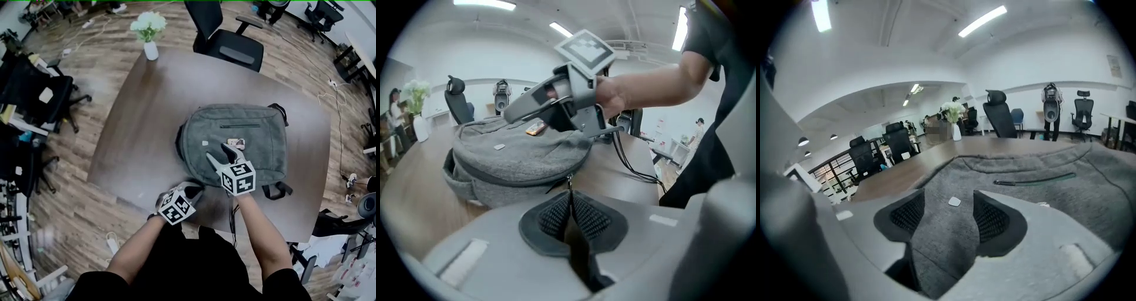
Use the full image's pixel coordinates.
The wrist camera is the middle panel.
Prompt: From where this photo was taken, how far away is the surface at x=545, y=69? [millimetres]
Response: about 2648 mm

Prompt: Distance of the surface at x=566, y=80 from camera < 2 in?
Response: no

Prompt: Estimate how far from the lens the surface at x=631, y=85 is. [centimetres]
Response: about 10.5 cm

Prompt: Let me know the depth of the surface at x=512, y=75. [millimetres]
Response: about 2055 mm

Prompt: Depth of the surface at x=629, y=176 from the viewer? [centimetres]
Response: about 18.8 cm

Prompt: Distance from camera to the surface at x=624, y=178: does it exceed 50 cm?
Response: no

